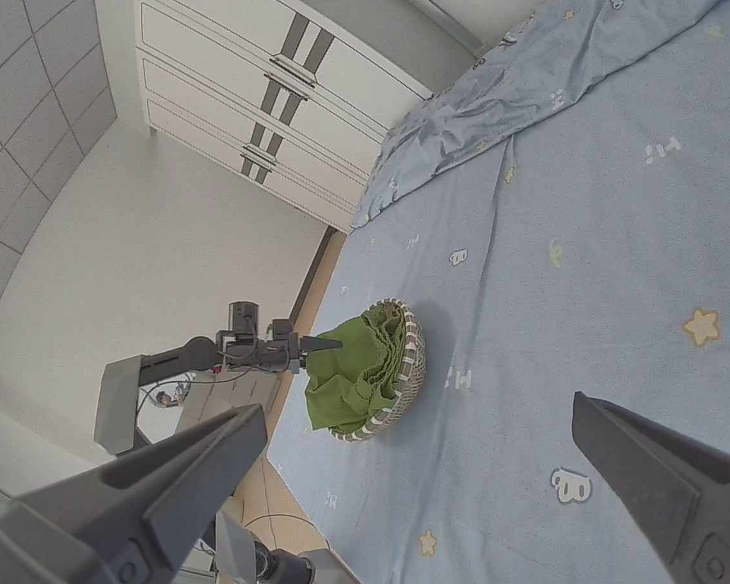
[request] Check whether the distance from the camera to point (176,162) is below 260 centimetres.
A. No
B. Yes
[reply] A
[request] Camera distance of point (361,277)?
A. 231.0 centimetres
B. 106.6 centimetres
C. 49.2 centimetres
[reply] B
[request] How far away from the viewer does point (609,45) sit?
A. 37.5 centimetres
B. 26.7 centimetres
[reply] A
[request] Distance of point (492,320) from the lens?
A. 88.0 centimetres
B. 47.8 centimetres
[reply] B
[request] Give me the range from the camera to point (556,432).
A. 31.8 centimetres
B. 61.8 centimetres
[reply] A
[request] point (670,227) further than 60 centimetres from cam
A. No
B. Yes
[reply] A
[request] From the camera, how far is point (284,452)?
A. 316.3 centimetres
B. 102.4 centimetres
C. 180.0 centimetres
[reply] B
